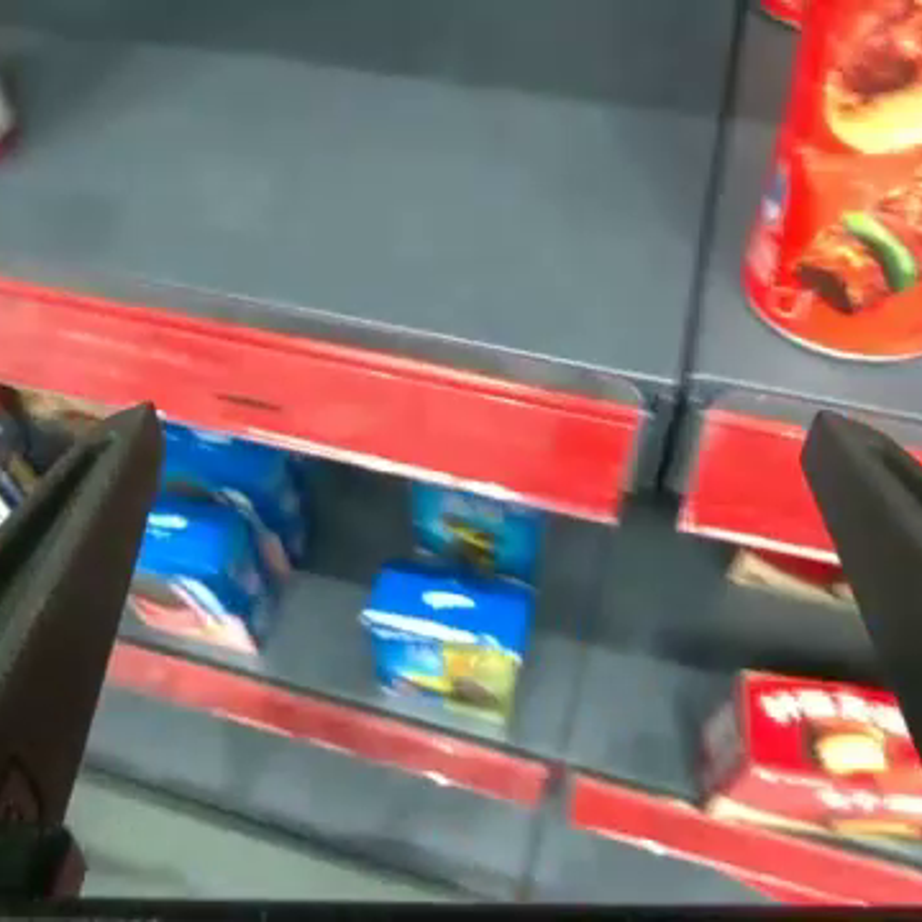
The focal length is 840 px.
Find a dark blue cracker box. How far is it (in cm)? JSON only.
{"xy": [446, 618], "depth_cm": 51.0}
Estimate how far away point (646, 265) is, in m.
0.282
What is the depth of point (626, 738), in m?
0.582
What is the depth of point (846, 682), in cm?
59.4
